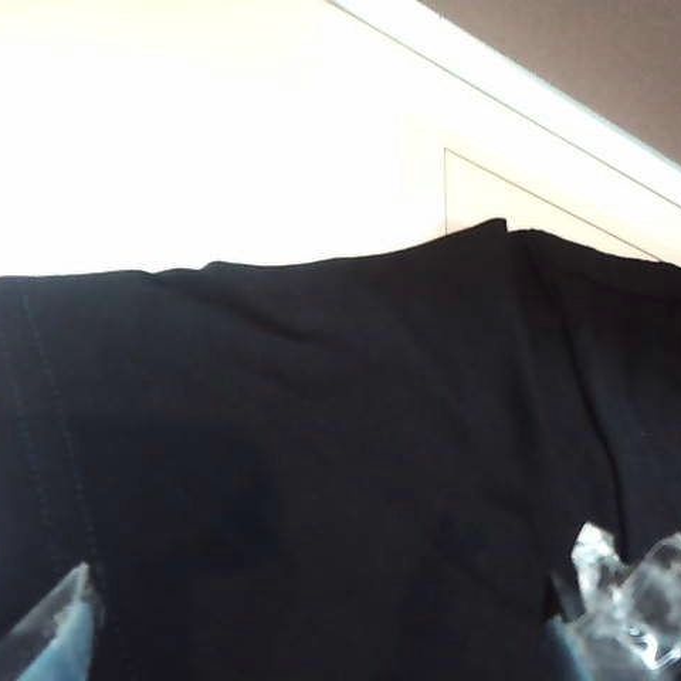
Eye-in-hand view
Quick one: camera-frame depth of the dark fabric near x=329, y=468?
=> 0.147 m
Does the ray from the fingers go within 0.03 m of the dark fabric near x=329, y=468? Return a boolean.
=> true
